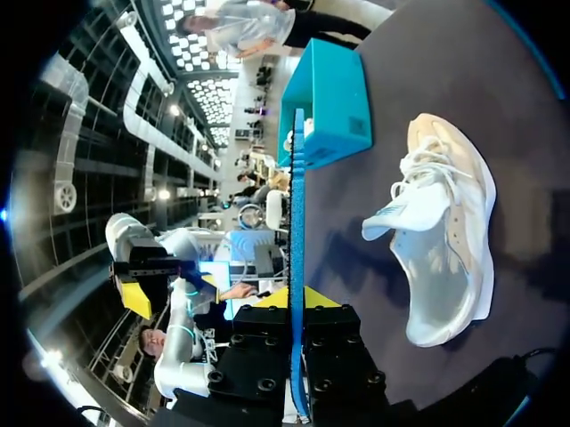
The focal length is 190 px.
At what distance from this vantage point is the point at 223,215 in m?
6.736

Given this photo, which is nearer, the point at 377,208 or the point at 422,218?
the point at 422,218

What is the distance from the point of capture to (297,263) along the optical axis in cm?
9.0

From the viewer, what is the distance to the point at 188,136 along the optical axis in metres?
6.614

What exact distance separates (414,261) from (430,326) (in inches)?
2.99

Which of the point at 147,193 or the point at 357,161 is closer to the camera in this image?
the point at 357,161

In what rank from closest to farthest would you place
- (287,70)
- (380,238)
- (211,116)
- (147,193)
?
(380,238)
(287,70)
(147,193)
(211,116)

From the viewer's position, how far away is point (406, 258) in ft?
0.580

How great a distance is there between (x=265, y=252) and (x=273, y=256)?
198mm

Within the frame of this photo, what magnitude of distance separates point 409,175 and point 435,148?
49mm

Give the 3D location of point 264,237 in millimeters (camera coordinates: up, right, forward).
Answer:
(-319, -568, 3213)

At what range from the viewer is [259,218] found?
328.0 centimetres

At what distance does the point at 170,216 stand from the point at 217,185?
2.407 metres

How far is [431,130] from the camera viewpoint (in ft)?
0.541

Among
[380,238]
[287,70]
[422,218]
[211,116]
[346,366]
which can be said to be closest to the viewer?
[346,366]

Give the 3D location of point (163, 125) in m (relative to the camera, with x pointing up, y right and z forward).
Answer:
(3.483, -5.028, 5.042)

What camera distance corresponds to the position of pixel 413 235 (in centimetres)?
17.3

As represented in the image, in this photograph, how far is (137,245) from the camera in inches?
7.59

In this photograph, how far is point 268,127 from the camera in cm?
596.0

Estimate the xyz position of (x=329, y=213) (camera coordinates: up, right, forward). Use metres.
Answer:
(0.015, 0.100, 0.590)

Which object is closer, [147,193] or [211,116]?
[147,193]

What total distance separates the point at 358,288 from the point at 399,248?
28.5 centimetres

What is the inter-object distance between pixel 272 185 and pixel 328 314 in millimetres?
2586
